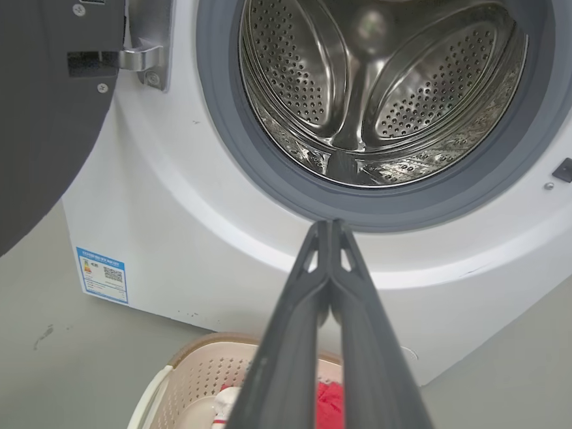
1. which is deeper the point at column 490, row 38 or the point at column 225, row 278
a. the point at column 225, row 278 b. the point at column 490, row 38
b.
2. Which sits in front relative to the camera, the point at column 201, row 182 or the point at column 94, row 291?
a. the point at column 94, row 291 b. the point at column 201, row 182
b.
3. How do the point at column 527, row 31 and the point at column 98, row 355 compare, which is closer to the camera?
a. the point at column 98, row 355 b. the point at column 527, row 31
b.
4. Estimate the distance from the camera to the point at column 252, row 223.
a. 206 millimeters b. 410 millimeters
b.
5. The point at column 490, row 38 and the point at column 94, row 291: distance?
a. 802 millimeters b. 1761 millimeters
a.
